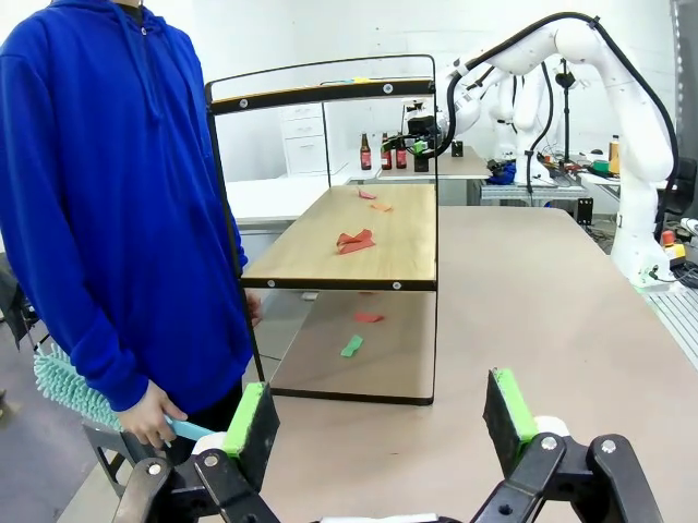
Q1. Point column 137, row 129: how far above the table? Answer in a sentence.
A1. It's 33.5cm up.

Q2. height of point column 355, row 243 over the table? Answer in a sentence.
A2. It's 16.5cm up.

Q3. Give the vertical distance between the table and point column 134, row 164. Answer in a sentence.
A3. Its height is 28.6cm.

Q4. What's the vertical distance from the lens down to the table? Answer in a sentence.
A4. The camera is at 32.6cm.

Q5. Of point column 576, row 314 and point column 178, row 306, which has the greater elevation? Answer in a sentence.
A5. It's point column 178, row 306.

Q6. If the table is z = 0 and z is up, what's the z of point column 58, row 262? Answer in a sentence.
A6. Its height is 19.3cm.

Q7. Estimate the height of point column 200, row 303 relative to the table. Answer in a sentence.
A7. It's 3.9cm up.

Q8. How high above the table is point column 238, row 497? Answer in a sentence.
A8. It's 24.5cm up.

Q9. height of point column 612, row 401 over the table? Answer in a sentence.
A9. It's 0.0cm up.

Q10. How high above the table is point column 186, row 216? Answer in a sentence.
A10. It's 18.1cm up.

